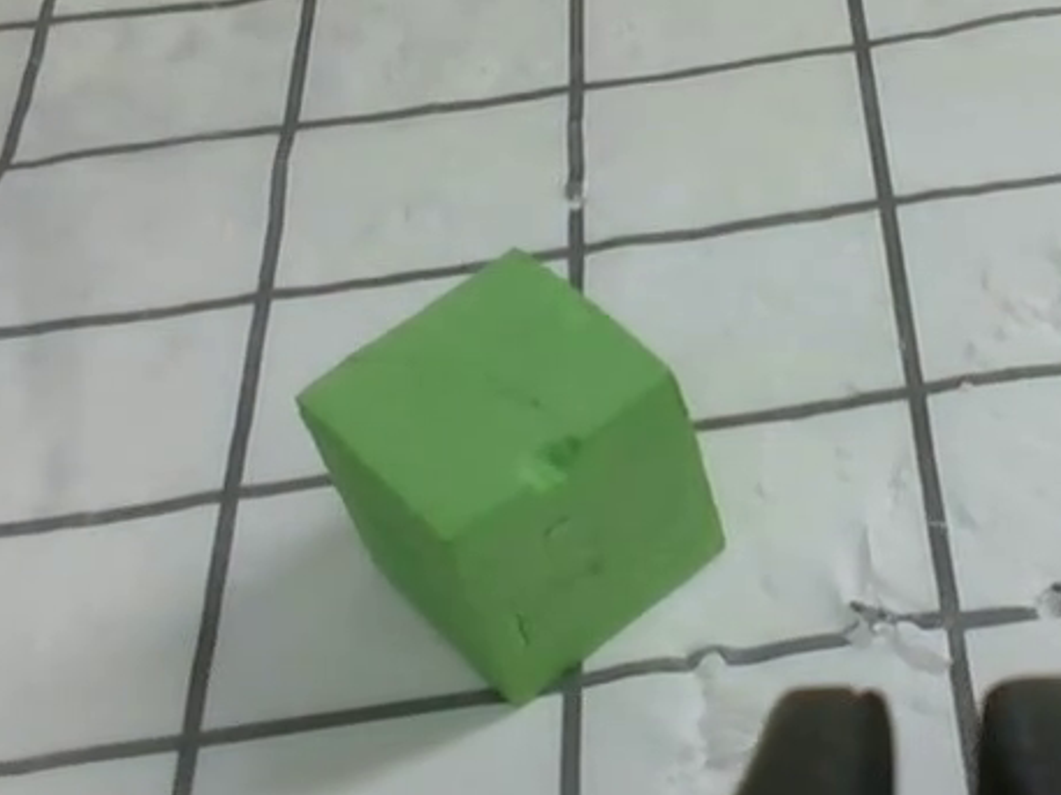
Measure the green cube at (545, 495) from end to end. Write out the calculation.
Physical size ≈ 4.8 cm
Edge pixels: (404, 319), (642, 616)
Size in the image = sqrt((642 - 404)^2 + (616 - 319)^2) = 381 px
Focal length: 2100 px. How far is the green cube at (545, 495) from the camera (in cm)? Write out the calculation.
Depth = focal length * physical size / size in the image = 2100 * 4.8 / 381 = 26.5 cm
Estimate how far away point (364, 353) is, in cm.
26.1
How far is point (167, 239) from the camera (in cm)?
34.0
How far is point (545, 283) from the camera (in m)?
0.266
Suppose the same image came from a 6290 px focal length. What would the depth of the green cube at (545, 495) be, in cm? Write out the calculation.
Depth = focal length * physical size / size in the image = 6290 * 4.8 / 381 = 79.2 cm
